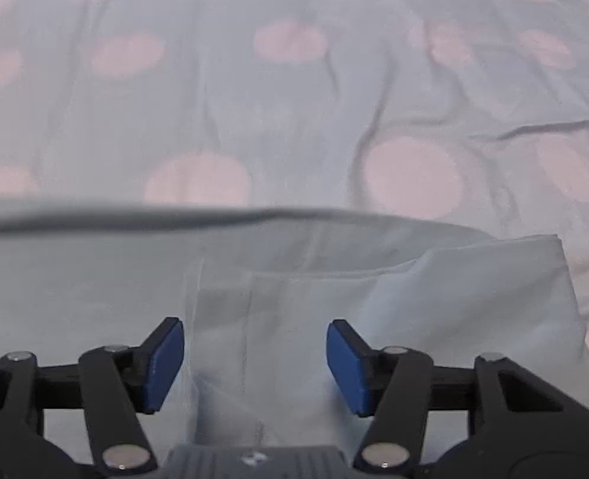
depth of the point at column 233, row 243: 26.1 centimetres
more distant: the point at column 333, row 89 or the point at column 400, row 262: the point at column 333, row 89
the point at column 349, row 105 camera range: 33.0 centimetres
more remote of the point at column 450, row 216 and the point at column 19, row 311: the point at column 450, row 216
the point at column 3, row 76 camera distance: 34.3 centimetres
